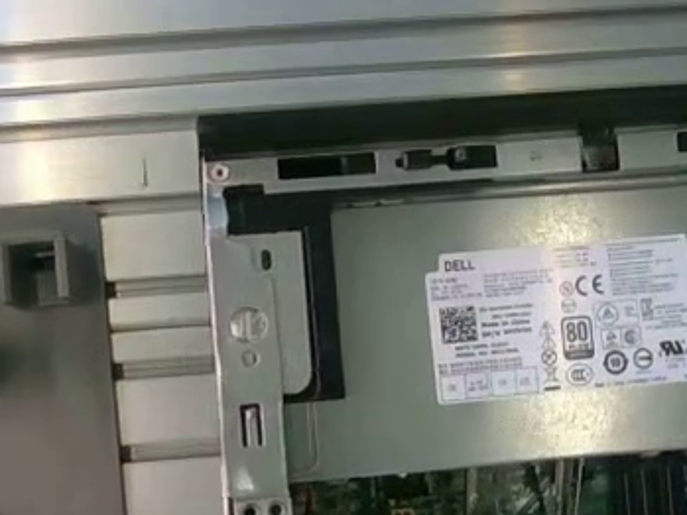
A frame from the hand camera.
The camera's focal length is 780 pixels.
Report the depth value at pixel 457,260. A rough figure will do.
The depth is 23 cm.

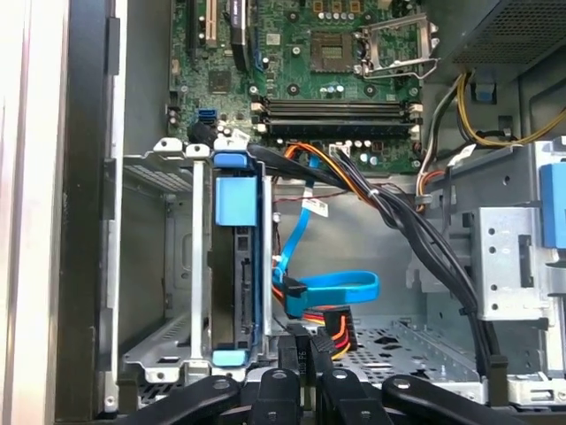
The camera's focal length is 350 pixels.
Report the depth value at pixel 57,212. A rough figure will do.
The depth is 34 cm.

